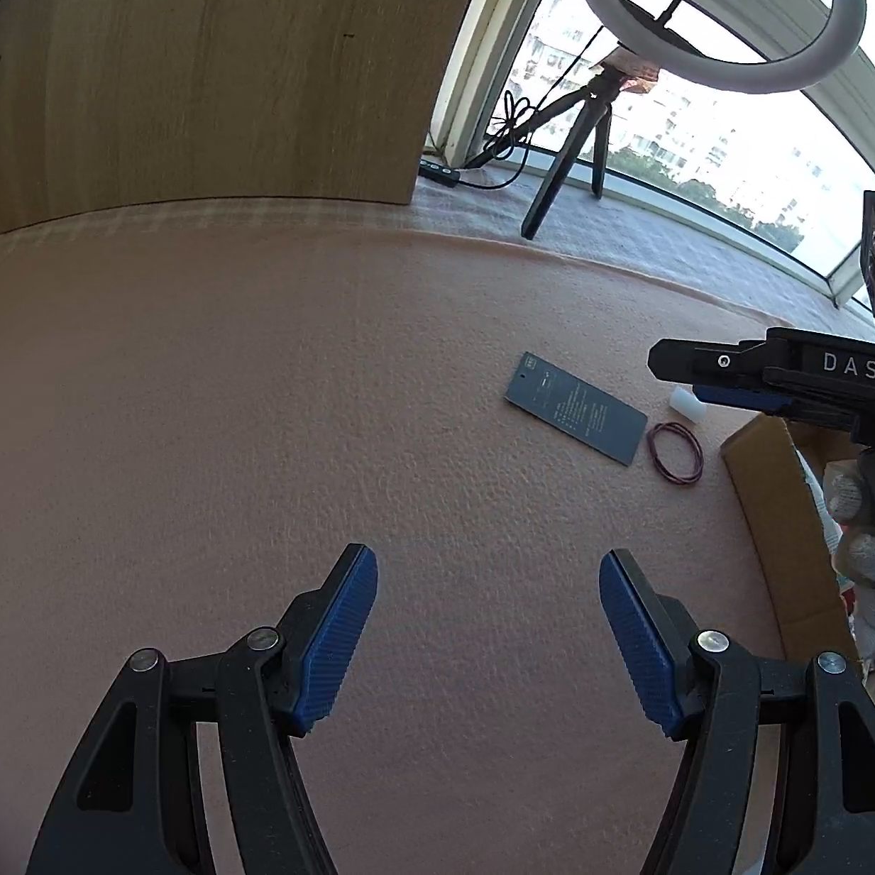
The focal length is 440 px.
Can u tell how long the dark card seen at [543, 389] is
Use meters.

0.095 m.

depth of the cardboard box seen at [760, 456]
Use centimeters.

27.0 cm.

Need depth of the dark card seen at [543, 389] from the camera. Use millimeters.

277 mm.

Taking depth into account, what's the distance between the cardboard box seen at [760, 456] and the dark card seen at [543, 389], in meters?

0.166 m.

